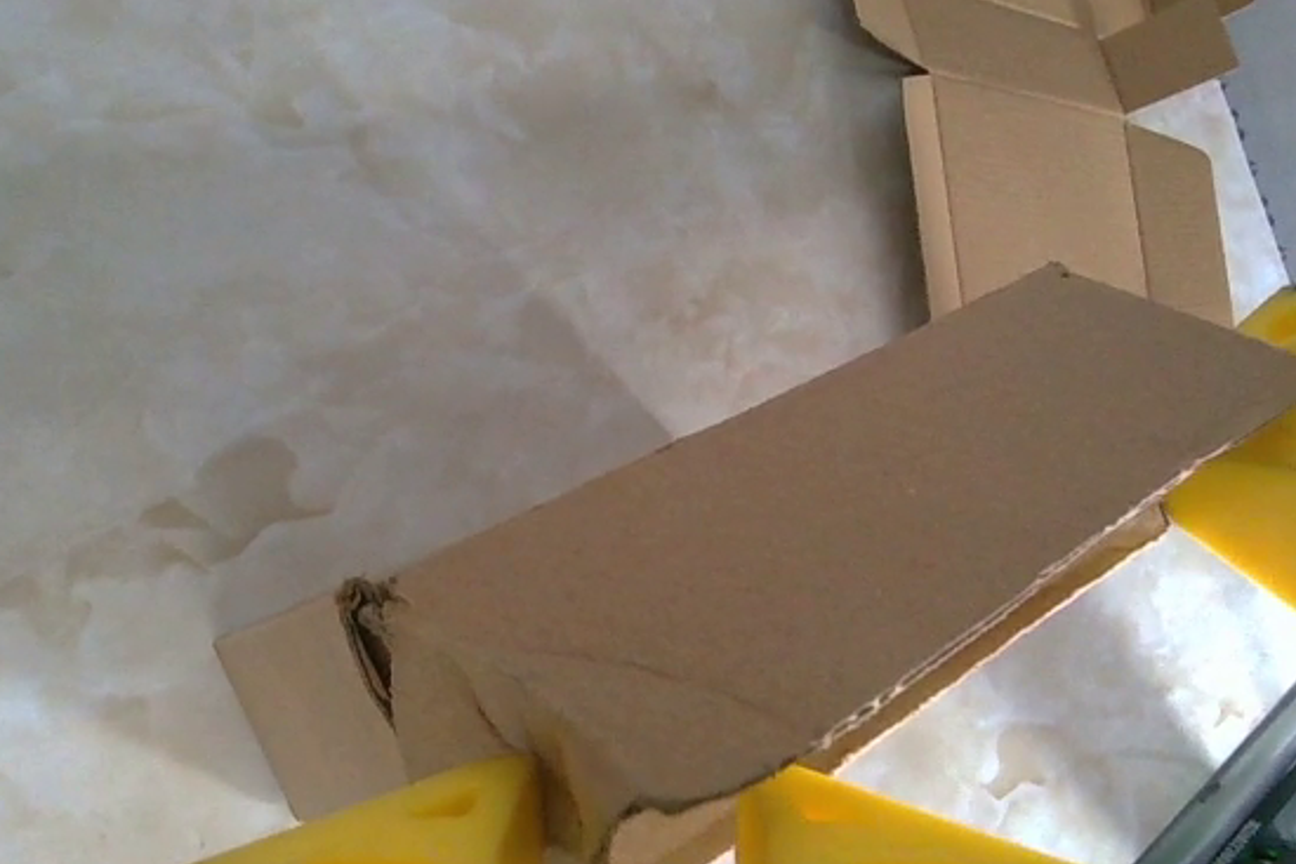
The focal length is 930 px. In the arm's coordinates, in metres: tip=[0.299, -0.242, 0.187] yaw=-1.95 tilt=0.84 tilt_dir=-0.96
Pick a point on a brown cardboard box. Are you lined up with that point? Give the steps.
Brown cardboard box: pixel (726, 613)
Going straight down, the gripper lands at: (637, 807)
Gap right in the image ≈ 0.011 m
Gap up in the image ≈ 0.019 m
Image right, in the arm's axes = (cos(yaw), sin(yaw)) = (cos(-1.95), sin(-1.95)) = (-0.370, -0.929)
Image up, in the arm's axes = (-sin(yaw), cos(yaw)) = (0.929, -0.370)
Move = gap right × image right + gap up × image up = 0.011 × (-0.370, -0.929) + 0.019 × (0.929, -0.370) = (0.014, -0.017) m
Goal = tip + move = (0.299, -0.242) + (0.014, -0.017) = (0.313, -0.259) m
Distance to move = √(0.014² + (-0.017)²) = 0.022 m
Lined up (within 0.02 m)? 0.022 ≥ 0.02, so no
